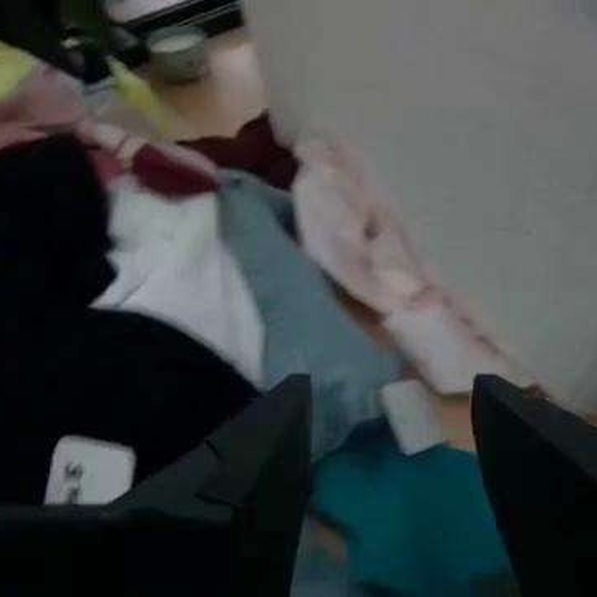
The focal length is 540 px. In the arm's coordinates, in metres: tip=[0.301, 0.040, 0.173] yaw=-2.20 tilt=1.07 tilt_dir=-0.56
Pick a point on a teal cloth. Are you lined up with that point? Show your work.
Teal cloth: at (412, 514)
Going straight down, the gripper lands at: (411, 582)
Gap right in the image: about 0.002 m
Gap up in the image: about 0.030 m
Image right, in the arm's axes = (cos(yaw), sin(yaw)) = (cos(-2.20), sin(-2.20)) = (-0.589, -0.808)
Image up, in the arm's axes = (-sin(yaw), cos(yaw)) = (0.808, -0.589)
Move = gap right * image right + gap up * image up = 0.002 * (-0.589, -0.808) + 0.030 * (0.808, -0.589) = (0.023, -0.019) m
Goal = tip + move = (0.301, 0.040) + (0.023, -0.019) = (0.324, 0.021) m
Distance to move = sqrt(0.023^2 + (-0.019)^2) = 0.030 m
Lined up (within 0.02 m)? 0.030 >= 0.02, so no
